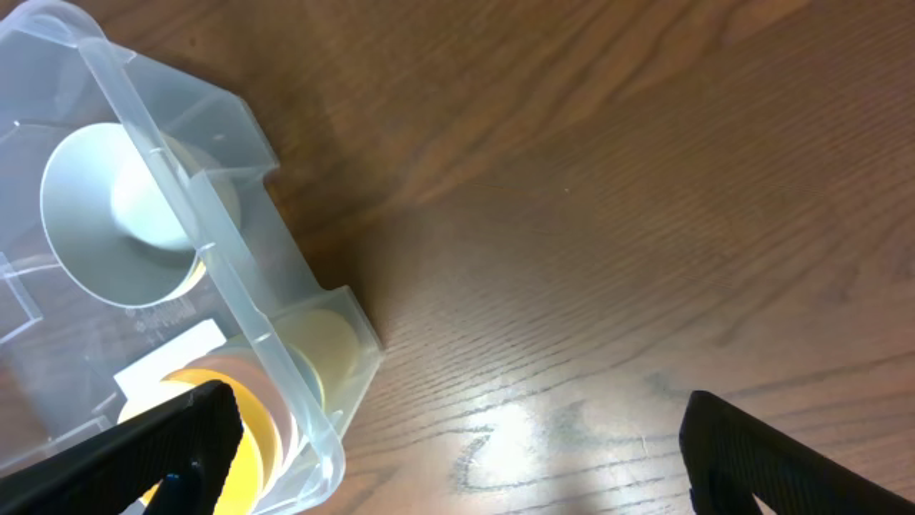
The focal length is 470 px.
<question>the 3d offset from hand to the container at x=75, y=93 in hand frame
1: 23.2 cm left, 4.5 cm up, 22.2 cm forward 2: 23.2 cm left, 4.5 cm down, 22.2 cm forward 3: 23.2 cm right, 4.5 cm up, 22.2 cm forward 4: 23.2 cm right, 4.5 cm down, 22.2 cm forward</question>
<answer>1</answer>
